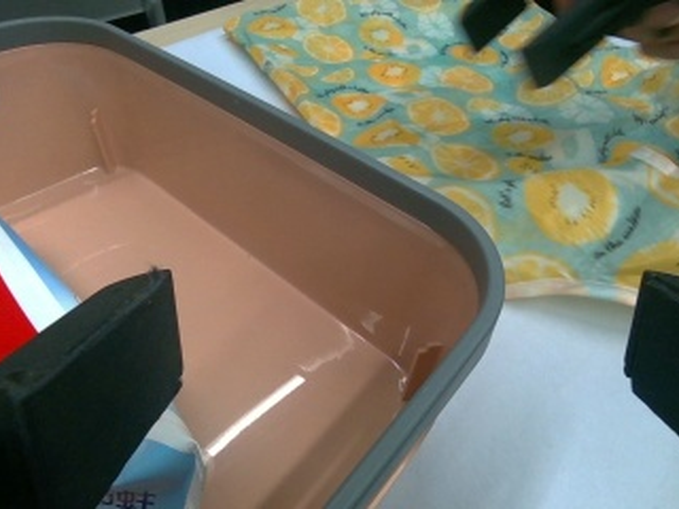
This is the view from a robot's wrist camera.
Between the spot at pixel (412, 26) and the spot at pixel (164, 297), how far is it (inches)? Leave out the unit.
18.3
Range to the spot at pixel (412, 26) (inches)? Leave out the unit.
18.3
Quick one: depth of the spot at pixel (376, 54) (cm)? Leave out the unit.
42.0
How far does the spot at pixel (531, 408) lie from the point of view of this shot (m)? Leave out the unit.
0.197
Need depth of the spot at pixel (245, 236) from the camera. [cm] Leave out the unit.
24.4
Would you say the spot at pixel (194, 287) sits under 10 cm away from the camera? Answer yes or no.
No
